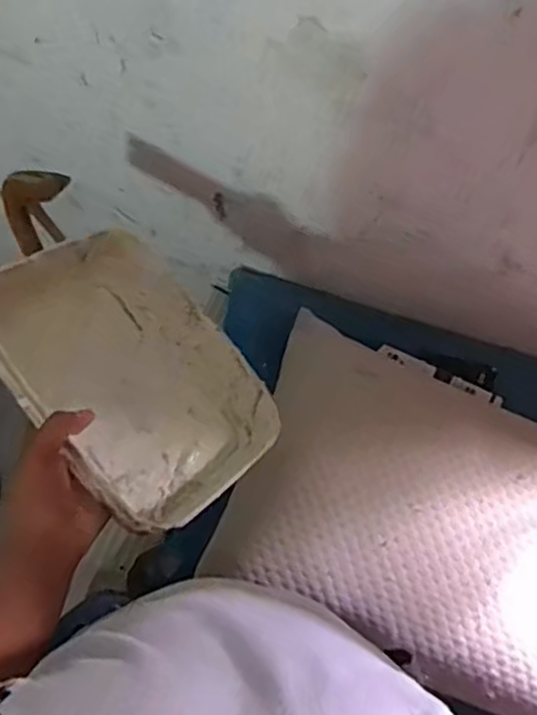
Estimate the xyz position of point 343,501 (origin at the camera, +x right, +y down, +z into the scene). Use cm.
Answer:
(8.0, 15.1, 72.3)

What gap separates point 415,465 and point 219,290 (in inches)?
16.69

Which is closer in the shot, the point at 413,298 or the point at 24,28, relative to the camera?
the point at 24,28

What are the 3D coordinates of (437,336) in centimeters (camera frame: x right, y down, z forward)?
(24.4, -3.1, 95.5)

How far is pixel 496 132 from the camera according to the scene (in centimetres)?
56.3

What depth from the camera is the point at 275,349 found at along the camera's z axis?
94.8 centimetres

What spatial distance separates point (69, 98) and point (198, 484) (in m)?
0.422

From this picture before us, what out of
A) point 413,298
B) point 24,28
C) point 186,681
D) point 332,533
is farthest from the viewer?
point 413,298

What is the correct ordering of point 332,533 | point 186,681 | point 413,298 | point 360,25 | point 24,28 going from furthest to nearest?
point 413,298 → point 332,533 → point 24,28 → point 360,25 → point 186,681

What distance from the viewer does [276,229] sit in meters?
0.837

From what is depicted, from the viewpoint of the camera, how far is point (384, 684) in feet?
1.086

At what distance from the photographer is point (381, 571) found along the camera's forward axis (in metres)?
0.705

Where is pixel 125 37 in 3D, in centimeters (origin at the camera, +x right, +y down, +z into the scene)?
(-12.8, -28.8, 58.5)

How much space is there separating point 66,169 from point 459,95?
1.734 ft

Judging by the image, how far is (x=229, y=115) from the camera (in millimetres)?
656

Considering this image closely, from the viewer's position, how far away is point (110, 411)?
0.635m

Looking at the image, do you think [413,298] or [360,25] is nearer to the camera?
[360,25]

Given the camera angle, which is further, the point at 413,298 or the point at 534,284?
the point at 413,298

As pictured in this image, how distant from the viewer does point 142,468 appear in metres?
0.611

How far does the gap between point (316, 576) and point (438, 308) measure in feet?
1.251

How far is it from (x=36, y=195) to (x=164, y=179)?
0.707ft

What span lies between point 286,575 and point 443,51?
521mm

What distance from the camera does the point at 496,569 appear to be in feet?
2.341
